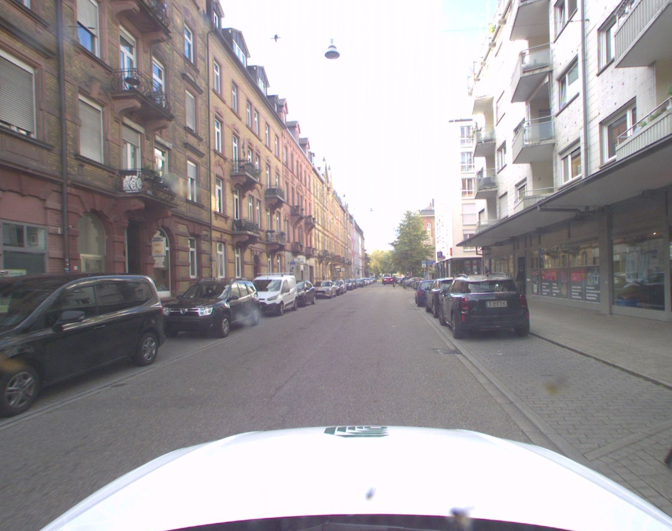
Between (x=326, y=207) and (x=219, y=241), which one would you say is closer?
(x=219, y=241)

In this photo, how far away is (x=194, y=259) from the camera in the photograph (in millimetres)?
20005

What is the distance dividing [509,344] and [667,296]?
15.3ft

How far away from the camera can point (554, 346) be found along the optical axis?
25.4ft

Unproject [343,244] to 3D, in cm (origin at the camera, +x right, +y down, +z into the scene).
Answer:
(166, -422, 7962)

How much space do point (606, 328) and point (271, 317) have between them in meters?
11.4

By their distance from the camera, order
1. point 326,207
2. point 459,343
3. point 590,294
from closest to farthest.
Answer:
point 459,343
point 590,294
point 326,207

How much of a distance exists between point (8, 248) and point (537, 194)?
55.4 feet

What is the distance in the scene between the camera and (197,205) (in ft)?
64.7

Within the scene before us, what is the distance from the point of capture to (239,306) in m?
12.0

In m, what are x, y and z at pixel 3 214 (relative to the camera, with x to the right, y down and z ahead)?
(-8.29, -1.24, 10.03)

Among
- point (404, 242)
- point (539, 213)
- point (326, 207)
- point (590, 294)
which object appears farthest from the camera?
point (404, 242)

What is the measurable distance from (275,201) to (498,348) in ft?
81.5

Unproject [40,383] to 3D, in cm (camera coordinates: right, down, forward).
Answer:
(-400, 159, 534)

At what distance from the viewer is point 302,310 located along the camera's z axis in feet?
61.3

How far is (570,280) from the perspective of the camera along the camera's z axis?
1432cm

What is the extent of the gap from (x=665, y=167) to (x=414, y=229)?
55899mm

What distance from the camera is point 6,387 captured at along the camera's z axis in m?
4.83

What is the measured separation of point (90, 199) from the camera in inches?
498

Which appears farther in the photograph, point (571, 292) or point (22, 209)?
point (571, 292)

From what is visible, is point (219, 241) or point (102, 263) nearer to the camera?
point (102, 263)

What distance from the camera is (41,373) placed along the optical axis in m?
5.43

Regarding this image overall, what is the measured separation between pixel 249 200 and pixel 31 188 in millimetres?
16602
